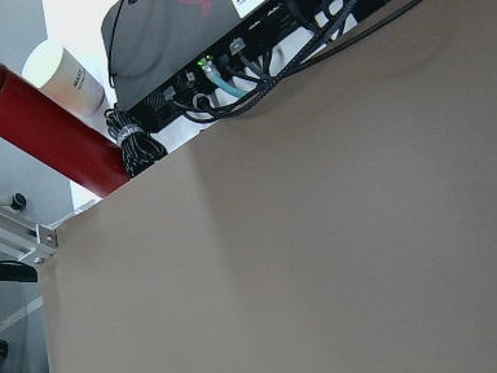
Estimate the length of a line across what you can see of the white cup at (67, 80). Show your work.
Physical span ~ 11.0 cm
Endpoints: (31, 52), (99, 106)
Span in the image = sqrt((99 - 31)**2 + (106 - 52)**2) = 87 px
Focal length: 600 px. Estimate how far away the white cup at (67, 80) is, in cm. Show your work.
Distance from the camera = focal length * physical span / span in the image = 600 * 11.0 / 87 = 75.9 cm
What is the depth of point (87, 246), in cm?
62.3
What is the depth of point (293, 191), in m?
0.497
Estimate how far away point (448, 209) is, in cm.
41.5
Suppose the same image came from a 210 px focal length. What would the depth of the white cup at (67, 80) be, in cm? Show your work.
Distance from the camera = focal length * physical span / span in the image = 210 * 11.0 / 87 = 26.6 cm
